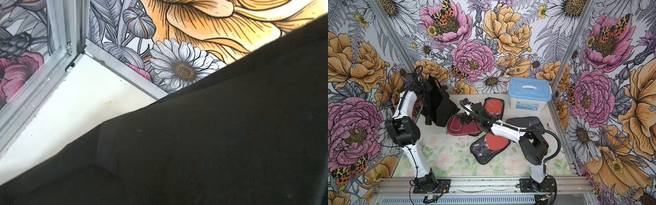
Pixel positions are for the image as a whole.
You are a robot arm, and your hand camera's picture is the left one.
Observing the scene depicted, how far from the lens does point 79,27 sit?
1.108 feet

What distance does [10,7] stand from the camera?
232 mm

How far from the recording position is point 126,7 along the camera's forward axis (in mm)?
297

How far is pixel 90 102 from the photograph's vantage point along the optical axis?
1.072 ft

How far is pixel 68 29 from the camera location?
1.092ft

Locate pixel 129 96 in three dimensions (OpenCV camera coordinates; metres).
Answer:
(-0.059, -0.010, 0.355)

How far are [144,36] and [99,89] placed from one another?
0.361ft

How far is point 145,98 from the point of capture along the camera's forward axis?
36.3 cm

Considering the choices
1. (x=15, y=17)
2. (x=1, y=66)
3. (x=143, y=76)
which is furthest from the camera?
(x=143, y=76)

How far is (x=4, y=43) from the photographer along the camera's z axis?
25.4cm

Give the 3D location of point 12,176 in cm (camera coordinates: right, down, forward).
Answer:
(-18.6, 8.8, 26.2)

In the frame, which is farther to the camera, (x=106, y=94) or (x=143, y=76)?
(x=143, y=76)

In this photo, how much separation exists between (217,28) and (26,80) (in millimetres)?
307

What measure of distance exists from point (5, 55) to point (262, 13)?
31.0 centimetres

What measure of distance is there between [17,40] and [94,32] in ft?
0.410

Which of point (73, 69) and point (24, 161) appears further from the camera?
point (73, 69)

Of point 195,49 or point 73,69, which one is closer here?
point 195,49

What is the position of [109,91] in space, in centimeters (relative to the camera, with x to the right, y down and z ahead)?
(-8.9, -1.7, 34.6)

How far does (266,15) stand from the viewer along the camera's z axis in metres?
0.215

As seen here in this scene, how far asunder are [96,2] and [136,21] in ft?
0.213

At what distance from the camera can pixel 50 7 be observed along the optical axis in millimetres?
293

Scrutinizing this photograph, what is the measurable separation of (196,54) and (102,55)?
177 mm

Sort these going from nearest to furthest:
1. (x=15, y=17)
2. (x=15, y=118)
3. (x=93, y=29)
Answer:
(x=15, y=17) → (x=15, y=118) → (x=93, y=29)
